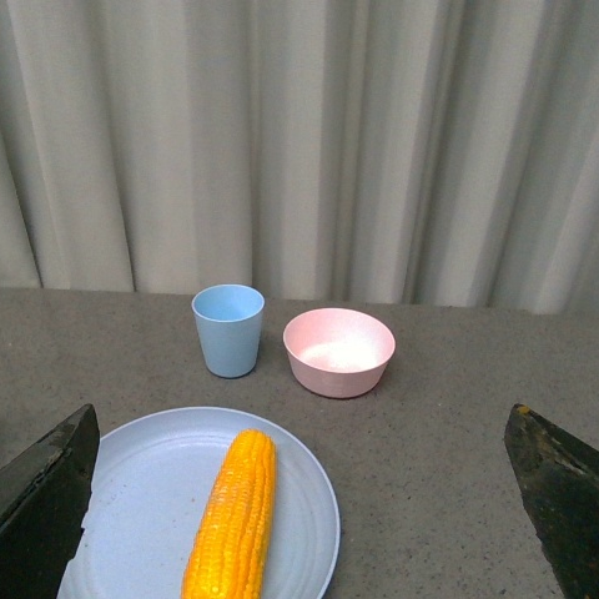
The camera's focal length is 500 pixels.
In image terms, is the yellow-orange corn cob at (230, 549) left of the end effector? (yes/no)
yes
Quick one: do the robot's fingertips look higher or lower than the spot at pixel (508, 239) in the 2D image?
lower
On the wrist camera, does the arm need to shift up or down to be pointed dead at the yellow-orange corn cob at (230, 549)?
down
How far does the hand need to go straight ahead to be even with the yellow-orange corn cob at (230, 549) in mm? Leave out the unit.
120
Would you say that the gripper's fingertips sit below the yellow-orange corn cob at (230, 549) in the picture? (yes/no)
no
